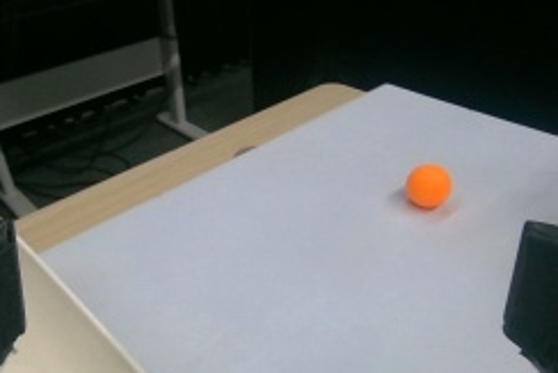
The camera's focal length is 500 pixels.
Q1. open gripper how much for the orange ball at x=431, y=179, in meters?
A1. About 0.042 m.

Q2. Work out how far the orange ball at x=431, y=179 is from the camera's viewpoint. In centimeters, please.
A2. That's 45.8 cm.

